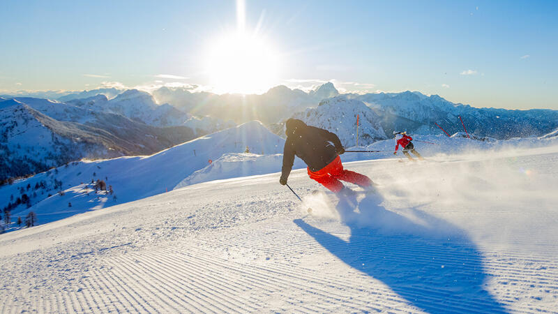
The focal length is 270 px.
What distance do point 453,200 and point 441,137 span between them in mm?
16654

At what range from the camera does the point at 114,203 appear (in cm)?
3291

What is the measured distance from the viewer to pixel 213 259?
3.53 meters

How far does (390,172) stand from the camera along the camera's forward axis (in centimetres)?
872

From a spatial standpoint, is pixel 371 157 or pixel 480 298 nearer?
pixel 480 298

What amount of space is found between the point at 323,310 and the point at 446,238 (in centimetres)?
183

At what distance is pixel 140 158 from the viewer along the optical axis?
52.3 meters

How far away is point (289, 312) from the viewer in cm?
210

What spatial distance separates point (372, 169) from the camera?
10.2 m

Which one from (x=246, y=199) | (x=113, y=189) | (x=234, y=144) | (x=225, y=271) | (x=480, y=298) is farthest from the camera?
(x=234, y=144)

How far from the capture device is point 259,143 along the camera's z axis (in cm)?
6781

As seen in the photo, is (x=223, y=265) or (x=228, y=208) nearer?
(x=223, y=265)

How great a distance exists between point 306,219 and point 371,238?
1501mm

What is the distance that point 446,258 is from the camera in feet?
8.54

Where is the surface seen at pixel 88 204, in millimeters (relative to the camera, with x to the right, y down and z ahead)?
(-23110, 5725, 32719)

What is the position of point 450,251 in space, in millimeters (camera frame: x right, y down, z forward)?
(1741, 957, 2725)

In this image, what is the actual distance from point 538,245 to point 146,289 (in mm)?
3957

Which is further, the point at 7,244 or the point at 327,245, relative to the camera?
the point at 7,244

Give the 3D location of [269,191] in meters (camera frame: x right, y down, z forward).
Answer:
(-0.29, 1.06, 8.27)

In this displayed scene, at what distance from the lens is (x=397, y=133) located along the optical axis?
40.4 feet

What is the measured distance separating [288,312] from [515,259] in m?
2.08

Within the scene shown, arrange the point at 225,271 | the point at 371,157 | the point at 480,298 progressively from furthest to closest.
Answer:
the point at 371,157 > the point at 225,271 > the point at 480,298

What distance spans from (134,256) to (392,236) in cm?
376
